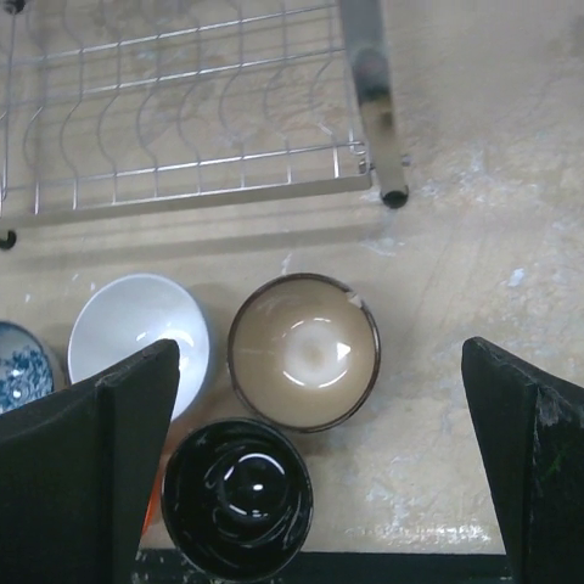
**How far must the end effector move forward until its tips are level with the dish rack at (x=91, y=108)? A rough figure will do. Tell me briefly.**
Approximately 36 cm.

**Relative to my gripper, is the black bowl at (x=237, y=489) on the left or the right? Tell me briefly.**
Left for the black bowl at (x=237, y=489).

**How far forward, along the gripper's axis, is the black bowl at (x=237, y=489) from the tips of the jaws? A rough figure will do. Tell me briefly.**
The black bowl at (x=237, y=489) is 4 cm ahead.

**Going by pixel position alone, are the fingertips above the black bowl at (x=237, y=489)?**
Yes.

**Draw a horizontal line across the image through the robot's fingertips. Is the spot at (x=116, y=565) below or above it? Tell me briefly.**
The spot at (x=116, y=565) appears below the robot's fingertips in the image.

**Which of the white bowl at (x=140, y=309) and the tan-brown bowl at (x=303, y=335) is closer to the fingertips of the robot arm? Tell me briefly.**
The tan-brown bowl — that one's closer.

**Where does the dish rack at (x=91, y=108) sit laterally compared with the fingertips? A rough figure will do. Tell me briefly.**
From here, 23 cm to the left.

